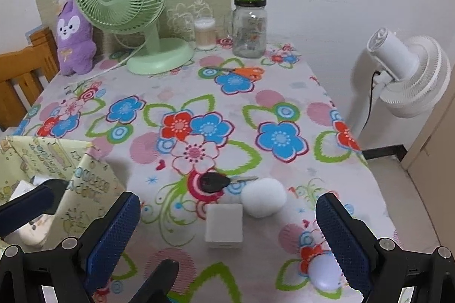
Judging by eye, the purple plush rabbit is 47.7 cm from the camera.
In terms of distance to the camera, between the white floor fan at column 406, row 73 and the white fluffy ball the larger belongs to the white floor fan.
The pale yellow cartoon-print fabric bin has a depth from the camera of 21.3 cm.
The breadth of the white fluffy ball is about 5.4 cm.
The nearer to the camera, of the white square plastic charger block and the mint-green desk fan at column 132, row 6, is the white square plastic charger block.
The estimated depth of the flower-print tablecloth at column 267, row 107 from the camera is 39.9 cm.
